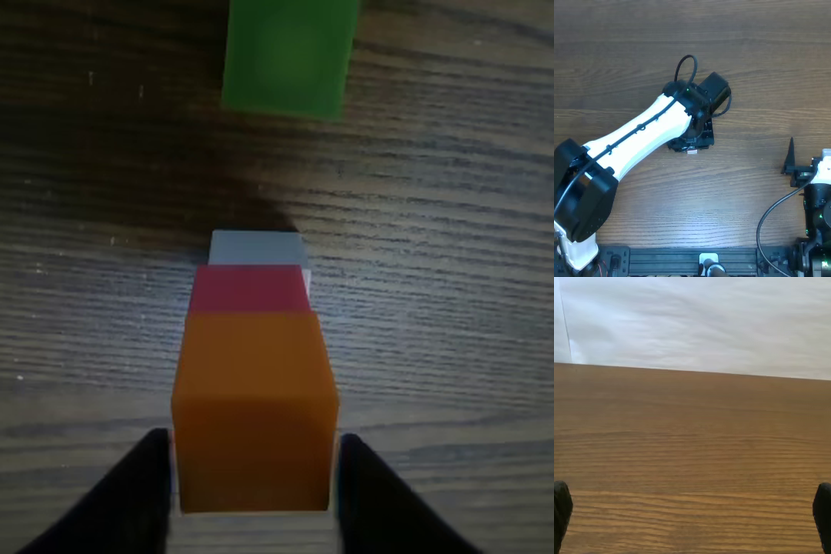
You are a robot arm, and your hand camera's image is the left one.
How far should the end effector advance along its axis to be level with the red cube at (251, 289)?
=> ~1.0 in
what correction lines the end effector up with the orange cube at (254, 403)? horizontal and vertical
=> right 0.1 in and up 0.8 in
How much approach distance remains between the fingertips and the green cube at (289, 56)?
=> ~1.6 in
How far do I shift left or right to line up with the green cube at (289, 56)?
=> right 0.2 in
